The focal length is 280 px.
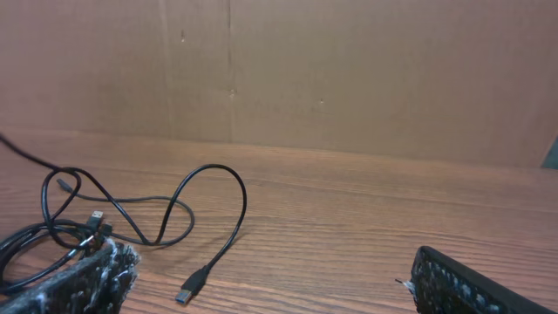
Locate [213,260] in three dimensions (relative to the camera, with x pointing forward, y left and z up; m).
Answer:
(0.332, 0.074, -0.123)

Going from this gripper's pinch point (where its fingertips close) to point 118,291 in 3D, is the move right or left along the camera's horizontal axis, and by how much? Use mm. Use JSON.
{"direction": "left", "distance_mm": 47}

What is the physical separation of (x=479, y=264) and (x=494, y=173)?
0.306 m

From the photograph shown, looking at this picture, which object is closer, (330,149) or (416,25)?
(416,25)

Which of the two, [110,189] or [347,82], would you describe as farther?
[347,82]

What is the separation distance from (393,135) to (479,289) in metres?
0.578

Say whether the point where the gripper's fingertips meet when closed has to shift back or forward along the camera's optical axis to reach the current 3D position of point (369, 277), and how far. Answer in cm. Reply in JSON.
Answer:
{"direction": "forward", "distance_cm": 22.3}

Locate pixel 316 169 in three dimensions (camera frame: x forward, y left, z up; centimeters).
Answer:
(55.0, -7.8, -2.7)

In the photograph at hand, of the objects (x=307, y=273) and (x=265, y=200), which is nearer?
(x=307, y=273)

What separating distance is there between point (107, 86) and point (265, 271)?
56.7 centimetres

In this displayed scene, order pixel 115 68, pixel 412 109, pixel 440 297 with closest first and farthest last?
pixel 440 297 < pixel 412 109 < pixel 115 68

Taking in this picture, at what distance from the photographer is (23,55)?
24.93 inches

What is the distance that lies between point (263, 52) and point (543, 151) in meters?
0.609

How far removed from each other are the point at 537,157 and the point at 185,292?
71.5 centimetres

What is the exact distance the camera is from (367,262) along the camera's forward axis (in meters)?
0.339

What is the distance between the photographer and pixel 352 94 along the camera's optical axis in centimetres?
57.9

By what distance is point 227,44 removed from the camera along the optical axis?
57.0 centimetres

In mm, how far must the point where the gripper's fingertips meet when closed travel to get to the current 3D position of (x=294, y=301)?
226

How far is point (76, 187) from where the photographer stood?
0.459 m

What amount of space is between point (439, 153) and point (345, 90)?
0.250 m

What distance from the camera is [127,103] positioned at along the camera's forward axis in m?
0.650

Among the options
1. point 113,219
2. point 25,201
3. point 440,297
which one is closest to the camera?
point 440,297

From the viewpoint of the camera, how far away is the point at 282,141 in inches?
25.22

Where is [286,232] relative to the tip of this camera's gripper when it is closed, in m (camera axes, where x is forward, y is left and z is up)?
(0.289, -0.014, -0.069)

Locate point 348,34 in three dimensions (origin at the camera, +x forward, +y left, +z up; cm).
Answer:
(53.5, -13.6, 23.0)

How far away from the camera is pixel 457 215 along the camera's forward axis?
0.427m

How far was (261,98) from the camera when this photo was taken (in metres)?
0.607
